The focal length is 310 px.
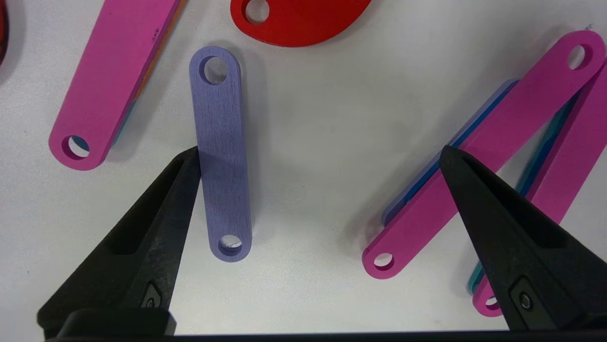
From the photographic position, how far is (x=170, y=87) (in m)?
0.122

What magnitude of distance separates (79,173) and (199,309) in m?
0.086

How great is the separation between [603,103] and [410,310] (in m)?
0.127

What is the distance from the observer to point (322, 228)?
0.145 m

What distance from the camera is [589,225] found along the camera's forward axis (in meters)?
0.153

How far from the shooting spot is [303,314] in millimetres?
159

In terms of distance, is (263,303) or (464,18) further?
(263,303)

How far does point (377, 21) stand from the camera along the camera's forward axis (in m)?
0.119

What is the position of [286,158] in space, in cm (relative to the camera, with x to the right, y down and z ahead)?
(-0.6, -0.4, 13.4)

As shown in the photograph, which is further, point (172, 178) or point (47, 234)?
point (47, 234)

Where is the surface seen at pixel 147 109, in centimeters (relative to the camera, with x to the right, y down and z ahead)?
(-6.2, -2.4, 12.4)

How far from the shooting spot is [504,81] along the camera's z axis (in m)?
0.129

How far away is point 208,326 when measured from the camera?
15.8cm

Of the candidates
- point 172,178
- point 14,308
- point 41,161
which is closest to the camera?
point 172,178

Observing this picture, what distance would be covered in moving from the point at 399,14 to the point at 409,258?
0.342 feet

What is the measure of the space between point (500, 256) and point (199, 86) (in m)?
0.113

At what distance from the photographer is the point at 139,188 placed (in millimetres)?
134

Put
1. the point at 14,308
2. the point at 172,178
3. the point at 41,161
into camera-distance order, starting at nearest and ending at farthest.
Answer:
the point at 172,178 → the point at 41,161 → the point at 14,308

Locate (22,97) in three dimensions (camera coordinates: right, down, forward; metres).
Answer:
(-0.109, -0.028, 0.119)

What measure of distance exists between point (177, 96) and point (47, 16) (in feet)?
0.171

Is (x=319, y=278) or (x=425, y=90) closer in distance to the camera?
(x=425, y=90)

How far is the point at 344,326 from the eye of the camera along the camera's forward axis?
16.4 cm

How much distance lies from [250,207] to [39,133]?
0.091 m
